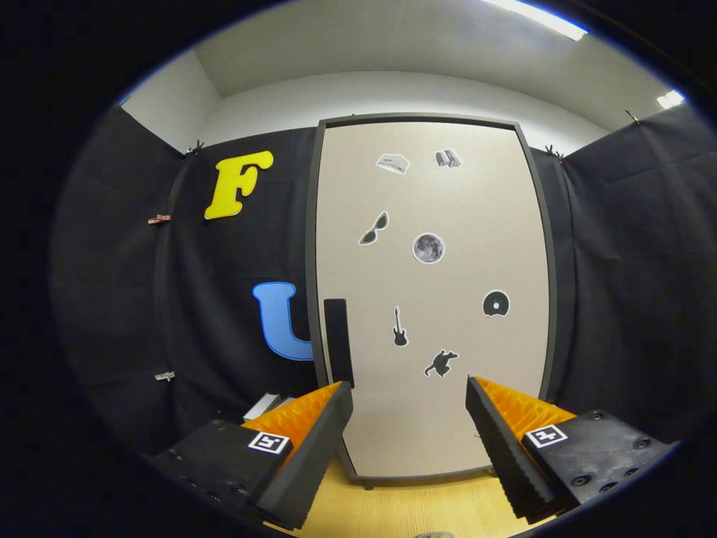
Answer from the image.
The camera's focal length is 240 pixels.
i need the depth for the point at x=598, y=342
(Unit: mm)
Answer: 581 mm
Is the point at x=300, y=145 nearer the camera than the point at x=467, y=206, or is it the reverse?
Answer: The point at x=467, y=206
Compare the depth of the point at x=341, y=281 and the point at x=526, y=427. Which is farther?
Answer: The point at x=341, y=281
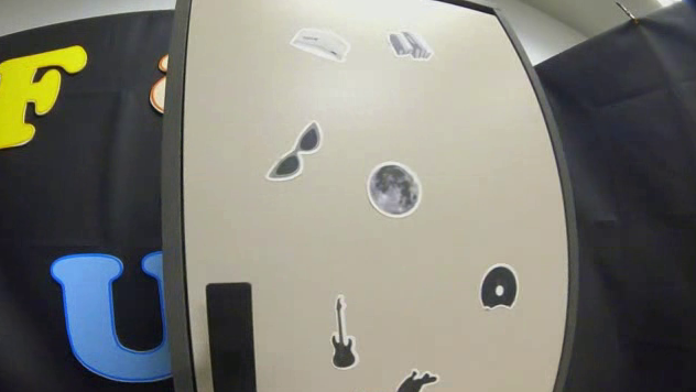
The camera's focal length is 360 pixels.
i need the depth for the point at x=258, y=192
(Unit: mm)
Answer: 248 mm
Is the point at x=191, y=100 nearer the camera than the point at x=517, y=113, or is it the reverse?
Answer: The point at x=191, y=100
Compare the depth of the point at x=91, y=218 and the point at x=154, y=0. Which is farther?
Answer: The point at x=154, y=0
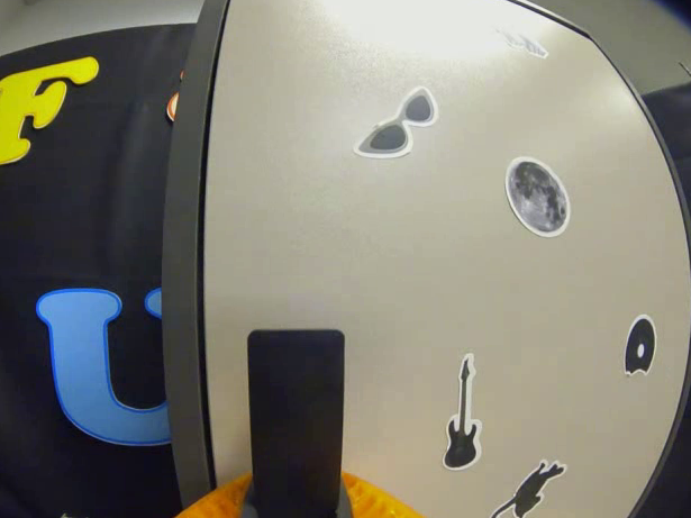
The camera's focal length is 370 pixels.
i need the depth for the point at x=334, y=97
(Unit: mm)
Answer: 171 mm
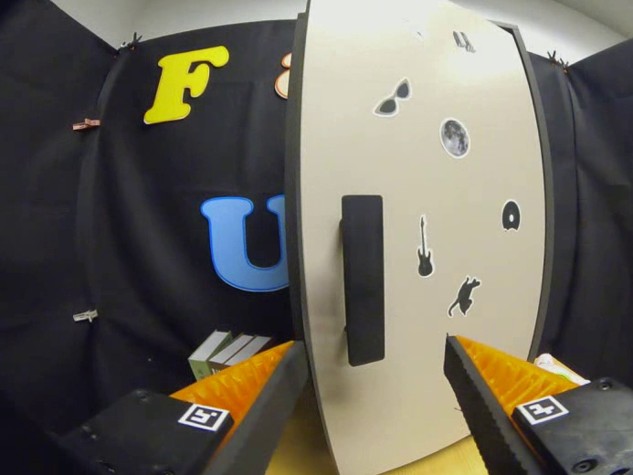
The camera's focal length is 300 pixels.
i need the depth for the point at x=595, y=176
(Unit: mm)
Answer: 760 mm
